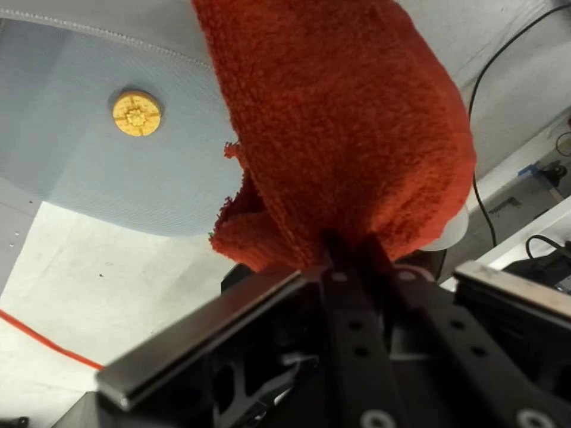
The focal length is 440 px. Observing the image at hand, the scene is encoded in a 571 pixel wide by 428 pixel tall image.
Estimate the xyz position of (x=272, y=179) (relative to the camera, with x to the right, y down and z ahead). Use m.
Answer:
(-0.005, -0.014, 0.171)

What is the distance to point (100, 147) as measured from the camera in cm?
72.1

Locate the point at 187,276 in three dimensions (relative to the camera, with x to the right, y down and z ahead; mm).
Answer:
(-371, 238, 1646)

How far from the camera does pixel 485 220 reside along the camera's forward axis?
151.1 cm

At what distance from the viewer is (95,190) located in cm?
77.8

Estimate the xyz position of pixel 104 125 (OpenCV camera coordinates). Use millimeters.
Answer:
(-291, -142, 696)

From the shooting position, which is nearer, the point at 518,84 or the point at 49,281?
the point at 518,84

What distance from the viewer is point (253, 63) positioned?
0.17 m

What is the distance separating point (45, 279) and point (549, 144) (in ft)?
5.69

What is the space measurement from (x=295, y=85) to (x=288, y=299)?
0.09 meters

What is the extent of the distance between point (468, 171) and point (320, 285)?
0.08 meters

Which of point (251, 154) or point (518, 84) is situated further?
point (518, 84)

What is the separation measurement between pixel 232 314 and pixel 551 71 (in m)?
1.34

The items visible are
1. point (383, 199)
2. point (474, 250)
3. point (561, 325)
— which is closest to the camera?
point (561, 325)

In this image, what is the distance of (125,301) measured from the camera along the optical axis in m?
1.70

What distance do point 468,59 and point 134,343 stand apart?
167.0 centimetres

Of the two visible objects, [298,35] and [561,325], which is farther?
[298,35]

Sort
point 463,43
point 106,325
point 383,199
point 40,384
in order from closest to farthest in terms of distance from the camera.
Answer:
point 383,199, point 463,43, point 106,325, point 40,384

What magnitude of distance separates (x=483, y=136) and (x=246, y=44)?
126.9cm

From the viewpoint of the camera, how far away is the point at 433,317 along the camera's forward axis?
4.24 inches

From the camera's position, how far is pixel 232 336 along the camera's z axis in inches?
3.94

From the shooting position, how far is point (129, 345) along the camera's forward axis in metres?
1.90

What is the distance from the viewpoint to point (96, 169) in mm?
749
